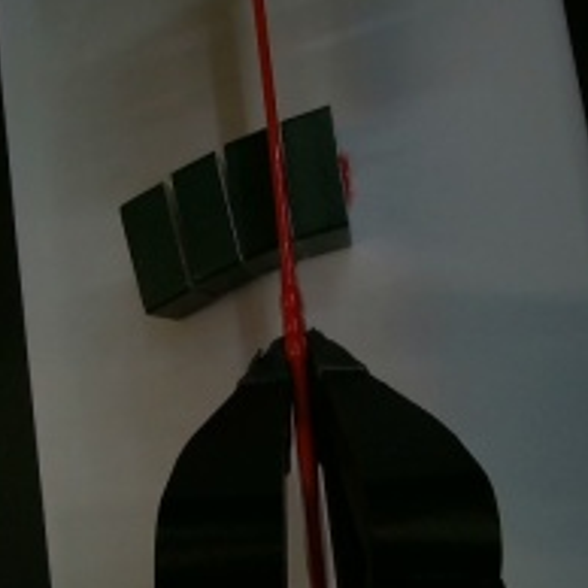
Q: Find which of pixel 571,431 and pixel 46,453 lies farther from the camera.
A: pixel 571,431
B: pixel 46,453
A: B
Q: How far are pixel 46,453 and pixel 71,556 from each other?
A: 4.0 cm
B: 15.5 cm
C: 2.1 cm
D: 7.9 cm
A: A
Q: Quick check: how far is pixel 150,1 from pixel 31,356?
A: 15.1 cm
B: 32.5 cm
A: A
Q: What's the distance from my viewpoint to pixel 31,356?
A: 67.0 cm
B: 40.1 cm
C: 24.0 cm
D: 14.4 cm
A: C
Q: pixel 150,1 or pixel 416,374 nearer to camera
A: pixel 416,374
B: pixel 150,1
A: A
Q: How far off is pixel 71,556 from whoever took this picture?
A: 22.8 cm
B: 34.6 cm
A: A
